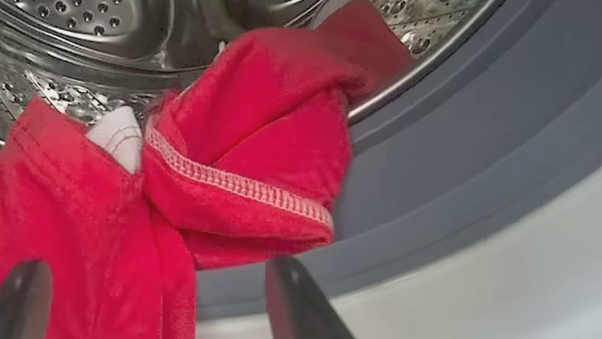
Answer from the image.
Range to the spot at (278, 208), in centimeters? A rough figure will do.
About 19 cm.
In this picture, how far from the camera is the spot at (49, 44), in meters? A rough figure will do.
About 0.43 m.
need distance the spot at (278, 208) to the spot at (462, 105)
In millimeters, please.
About 81 mm.
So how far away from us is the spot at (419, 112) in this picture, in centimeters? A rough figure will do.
About 24 cm.
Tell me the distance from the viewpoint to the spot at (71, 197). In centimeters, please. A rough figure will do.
About 17 cm.
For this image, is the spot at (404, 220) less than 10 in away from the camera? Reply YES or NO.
YES.
